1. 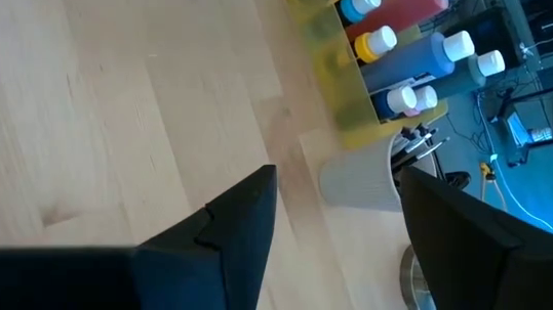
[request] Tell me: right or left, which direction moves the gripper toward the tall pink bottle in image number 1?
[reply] right
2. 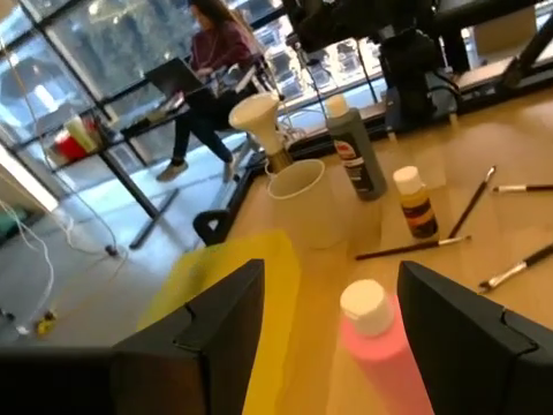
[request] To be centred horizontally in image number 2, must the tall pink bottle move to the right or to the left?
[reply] left
